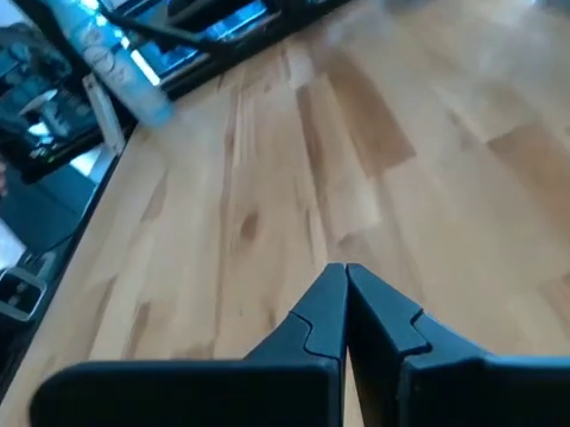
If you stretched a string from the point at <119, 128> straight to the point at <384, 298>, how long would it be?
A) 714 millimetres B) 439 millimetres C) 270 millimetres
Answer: A) 714 millimetres
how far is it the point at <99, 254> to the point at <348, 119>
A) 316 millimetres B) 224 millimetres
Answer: A) 316 millimetres
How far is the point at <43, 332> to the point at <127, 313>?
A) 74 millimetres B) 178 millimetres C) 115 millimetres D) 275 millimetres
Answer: C) 115 millimetres
